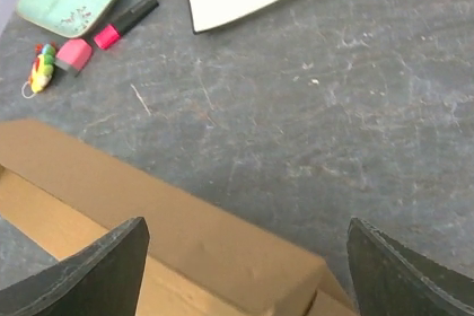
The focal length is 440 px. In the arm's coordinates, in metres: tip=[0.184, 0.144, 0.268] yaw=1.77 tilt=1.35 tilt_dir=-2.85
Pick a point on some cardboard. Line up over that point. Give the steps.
Cardboard: at (249, 306)
Where the gripper would land: (297, 266)
Error right in the picture ≈ -0.012 m
Error up in the picture ≈ -0.020 m
Picture right, in the arm's axes = (cos(yaw), sin(yaw)) = (cos(1.77), sin(1.77)) = (-0.198, 0.980)
Picture up, in the arm's axes = (-sin(yaw), cos(yaw)) = (-0.980, -0.198)
Move = error right * picture right + error up * picture up = -0.012 * (-0.198, 0.980) + (-0.020) * (-0.980, -0.198) = (0.022, -0.008) m
New position = tip + move = (0.184, 0.144) + (0.022, -0.008) = (0.206, 0.136) m
Length of the move = sqrt(0.022^2 + (-0.008)^2) = 0.023 m
Already lined up (within 0.02 m)? 0.023 >= 0.02, so no
